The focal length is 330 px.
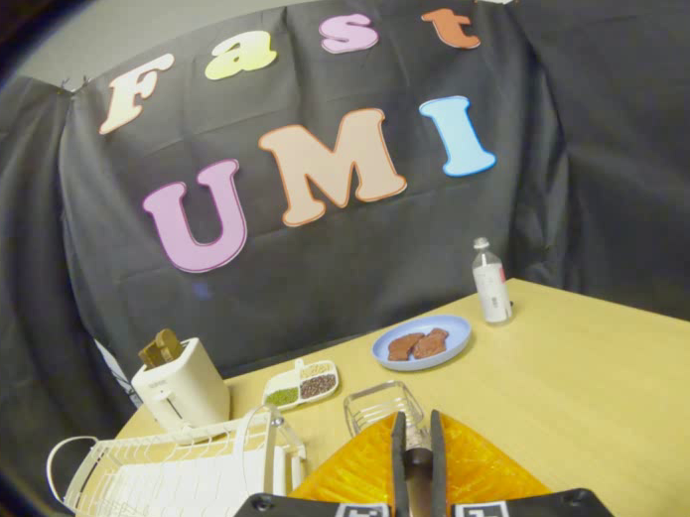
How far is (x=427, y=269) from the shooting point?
94.7 centimetres

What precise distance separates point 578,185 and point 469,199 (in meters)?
0.450

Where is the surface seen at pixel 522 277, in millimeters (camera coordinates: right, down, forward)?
(573, 62, 942)

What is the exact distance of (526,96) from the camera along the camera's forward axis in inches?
34.40

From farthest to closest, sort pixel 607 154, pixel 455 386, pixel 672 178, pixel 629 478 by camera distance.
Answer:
1. pixel 607 154
2. pixel 672 178
3. pixel 455 386
4. pixel 629 478

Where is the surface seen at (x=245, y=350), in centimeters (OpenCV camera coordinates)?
(-31.2, 30.4, 91.6)

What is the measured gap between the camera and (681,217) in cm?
54.6

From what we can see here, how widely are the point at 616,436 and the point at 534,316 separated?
437mm

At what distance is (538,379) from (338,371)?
40.7 centimetres

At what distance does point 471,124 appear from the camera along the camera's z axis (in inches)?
35.95

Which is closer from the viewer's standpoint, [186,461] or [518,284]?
[186,461]

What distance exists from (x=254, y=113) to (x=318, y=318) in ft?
2.394

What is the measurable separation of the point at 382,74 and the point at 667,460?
47.55 inches

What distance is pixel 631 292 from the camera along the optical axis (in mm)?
789

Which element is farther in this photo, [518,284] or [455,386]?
[518,284]

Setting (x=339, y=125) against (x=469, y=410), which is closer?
(x=469, y=410)

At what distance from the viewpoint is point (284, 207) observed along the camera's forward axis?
90.4 cm

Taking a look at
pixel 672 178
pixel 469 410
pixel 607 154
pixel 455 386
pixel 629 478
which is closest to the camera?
pixel 629 478

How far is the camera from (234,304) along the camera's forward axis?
90.7 cm

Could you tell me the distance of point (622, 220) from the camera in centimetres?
77.3

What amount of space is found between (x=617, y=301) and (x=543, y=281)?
13.18 inches

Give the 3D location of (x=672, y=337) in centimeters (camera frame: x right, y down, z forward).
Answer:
(49.3, 12.9, 29.1)

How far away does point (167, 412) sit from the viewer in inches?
16.80
